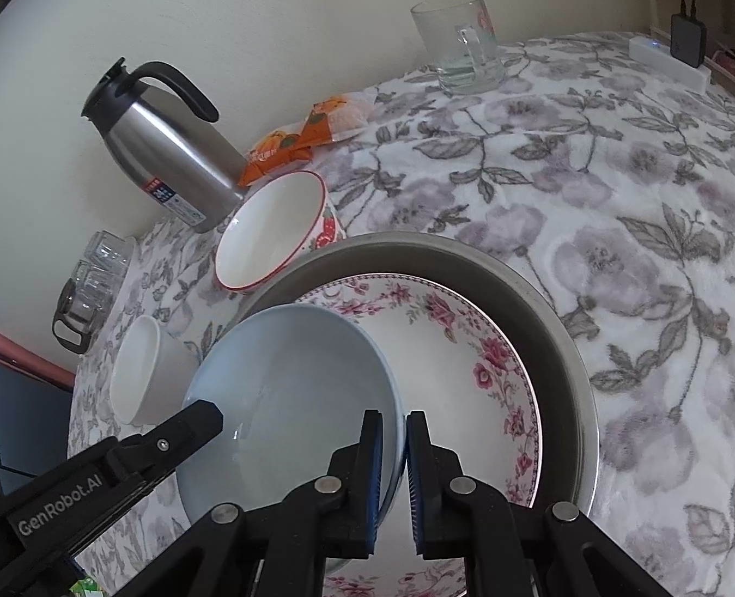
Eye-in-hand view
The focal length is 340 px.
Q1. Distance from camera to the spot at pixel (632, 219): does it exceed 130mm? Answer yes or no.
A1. yes

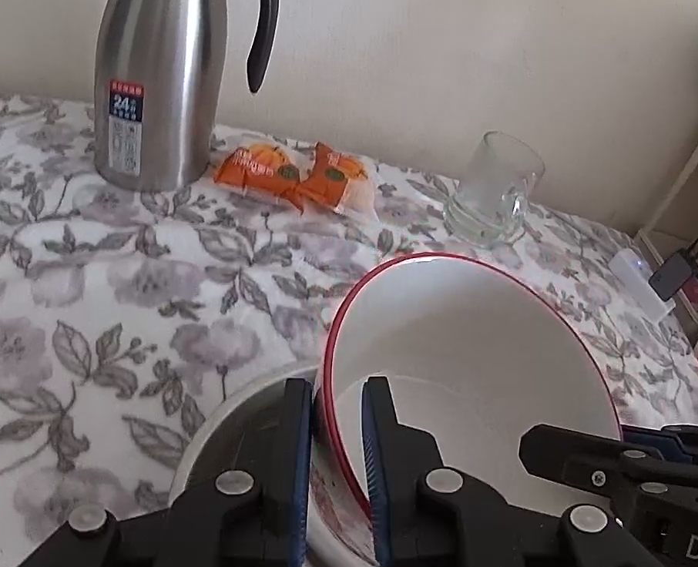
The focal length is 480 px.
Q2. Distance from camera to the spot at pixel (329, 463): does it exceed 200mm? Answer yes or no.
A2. no

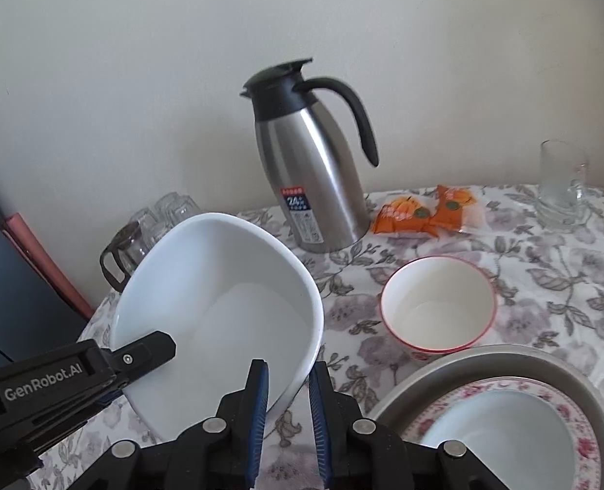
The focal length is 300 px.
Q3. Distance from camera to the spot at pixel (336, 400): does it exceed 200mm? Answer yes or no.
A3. no

